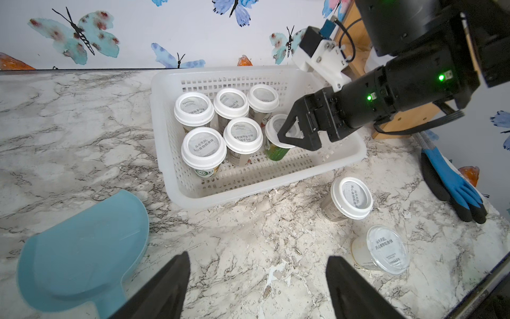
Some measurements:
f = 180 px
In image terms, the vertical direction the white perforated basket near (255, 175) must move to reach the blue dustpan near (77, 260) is down.
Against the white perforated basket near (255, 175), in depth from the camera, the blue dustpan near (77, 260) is closer.
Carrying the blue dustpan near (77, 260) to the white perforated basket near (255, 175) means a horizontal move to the right in the frame.
